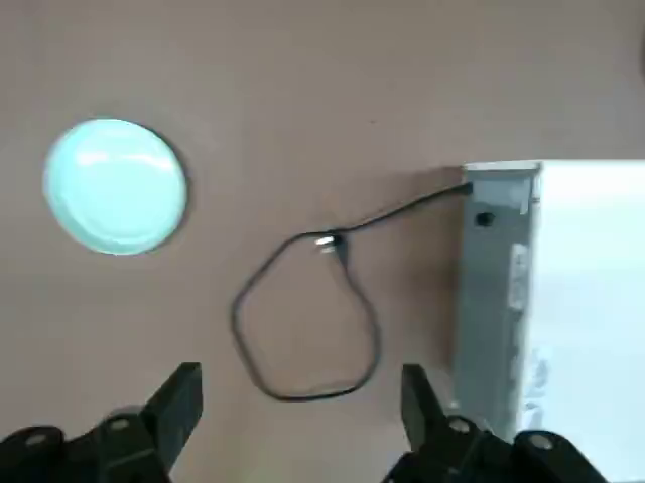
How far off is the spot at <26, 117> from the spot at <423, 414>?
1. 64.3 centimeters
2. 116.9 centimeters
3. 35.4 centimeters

1

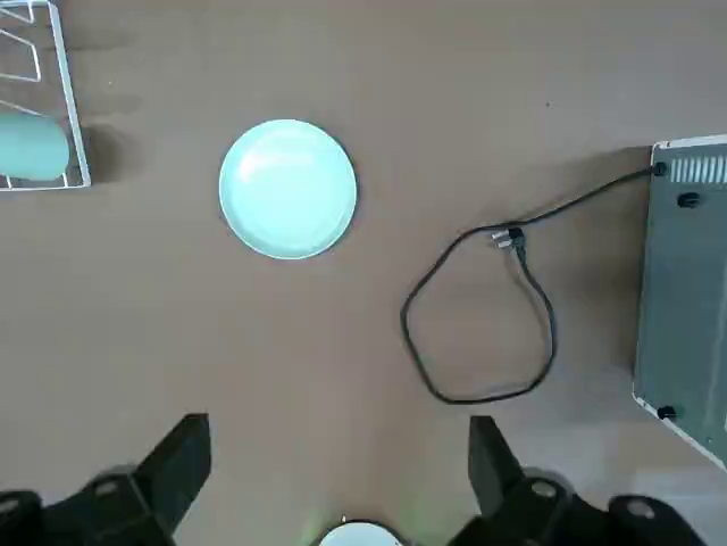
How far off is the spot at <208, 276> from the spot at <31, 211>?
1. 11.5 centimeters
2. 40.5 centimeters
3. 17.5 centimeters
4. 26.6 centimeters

4

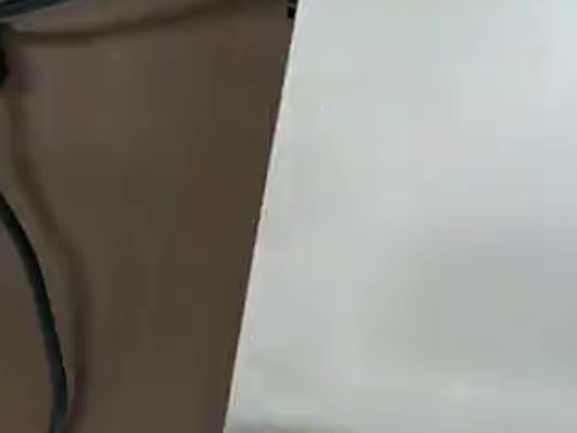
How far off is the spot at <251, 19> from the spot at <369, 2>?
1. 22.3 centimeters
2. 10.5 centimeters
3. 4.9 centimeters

1

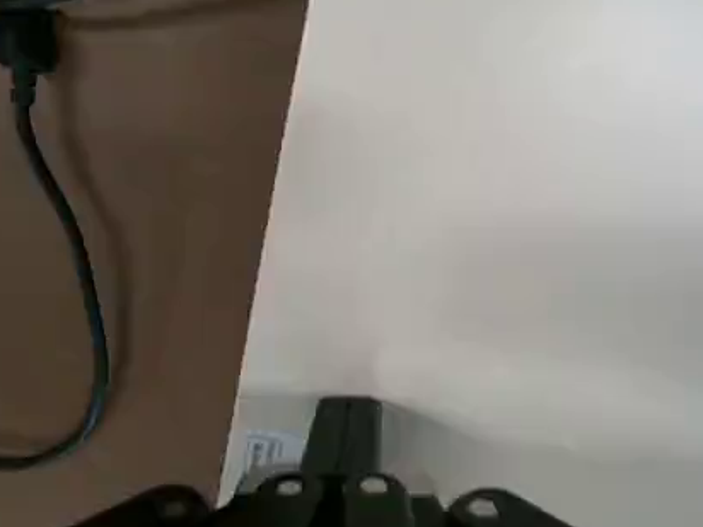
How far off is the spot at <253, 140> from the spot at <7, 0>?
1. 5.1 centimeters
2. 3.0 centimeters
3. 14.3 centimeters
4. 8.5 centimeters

3

